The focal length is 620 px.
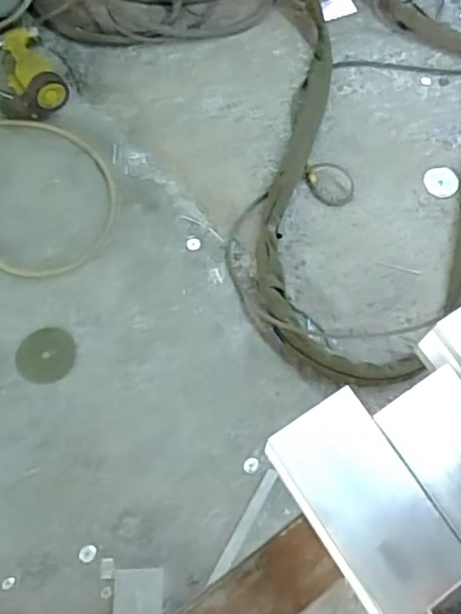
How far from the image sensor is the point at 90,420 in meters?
1.185

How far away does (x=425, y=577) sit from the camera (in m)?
0.581

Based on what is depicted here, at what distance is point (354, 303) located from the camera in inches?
49.54

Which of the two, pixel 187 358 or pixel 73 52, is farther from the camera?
pixel 73 52

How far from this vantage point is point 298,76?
4.815ft

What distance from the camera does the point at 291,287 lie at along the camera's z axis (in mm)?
1267

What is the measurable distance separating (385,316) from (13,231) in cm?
79.9

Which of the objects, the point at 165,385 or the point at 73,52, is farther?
the point at 73,52

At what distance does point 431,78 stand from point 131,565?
4.149 ft

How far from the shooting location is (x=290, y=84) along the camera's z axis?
4.794ft

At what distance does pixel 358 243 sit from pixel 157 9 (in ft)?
2.608

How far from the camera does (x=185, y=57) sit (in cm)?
146.4

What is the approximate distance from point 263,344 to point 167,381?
204 millimetres

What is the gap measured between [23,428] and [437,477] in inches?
32.14

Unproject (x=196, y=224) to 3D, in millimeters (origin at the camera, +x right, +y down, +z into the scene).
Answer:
(-73, -179, 1327)

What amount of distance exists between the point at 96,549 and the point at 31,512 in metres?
0.132

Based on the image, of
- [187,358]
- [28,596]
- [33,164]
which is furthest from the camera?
[33,164]

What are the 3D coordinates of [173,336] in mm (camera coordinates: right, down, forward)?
(-115, 59, 1256)

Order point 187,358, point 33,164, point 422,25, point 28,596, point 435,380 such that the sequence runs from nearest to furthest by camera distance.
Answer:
point 435,380 → point 28,596 → point 187,358 → point 33,164 → point 422,25

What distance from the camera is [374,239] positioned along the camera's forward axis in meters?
1.301

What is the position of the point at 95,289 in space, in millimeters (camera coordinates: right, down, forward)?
(-278, -37, 1287)

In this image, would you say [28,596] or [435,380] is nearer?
[435,380]

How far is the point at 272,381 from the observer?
1209mm
